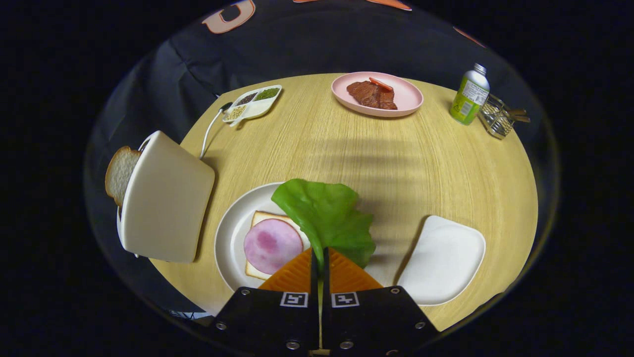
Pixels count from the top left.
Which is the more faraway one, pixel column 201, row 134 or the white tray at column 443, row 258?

pixel column 201, row 134

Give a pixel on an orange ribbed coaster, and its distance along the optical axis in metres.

not visible

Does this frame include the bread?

yes

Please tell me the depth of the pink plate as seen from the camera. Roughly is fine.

0.29 m

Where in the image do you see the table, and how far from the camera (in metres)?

column 396, row 163, 0.23 m

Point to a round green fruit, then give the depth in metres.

not in this picture

